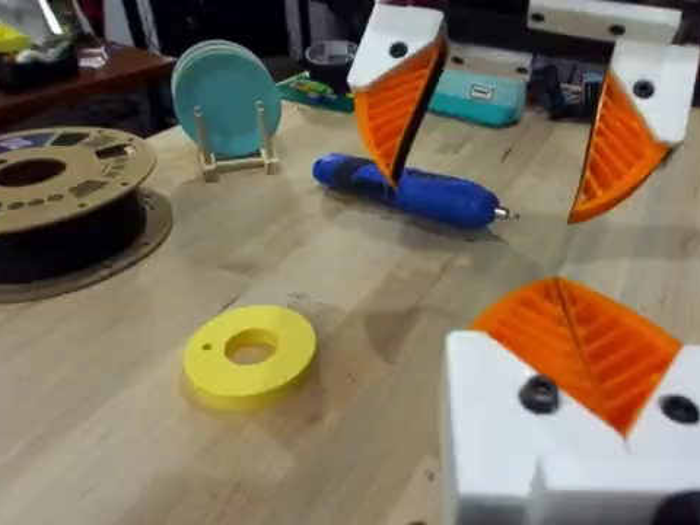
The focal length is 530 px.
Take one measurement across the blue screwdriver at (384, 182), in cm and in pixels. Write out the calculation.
True size: about 22.3 cm
Edges: (313, 164), (515, 217)
Apparent size = sqrt((515 - 313)^2 + (217 - 164)^2) = 209 px
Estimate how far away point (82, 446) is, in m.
0.319
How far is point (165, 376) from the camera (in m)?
0.366
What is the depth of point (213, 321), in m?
0.390
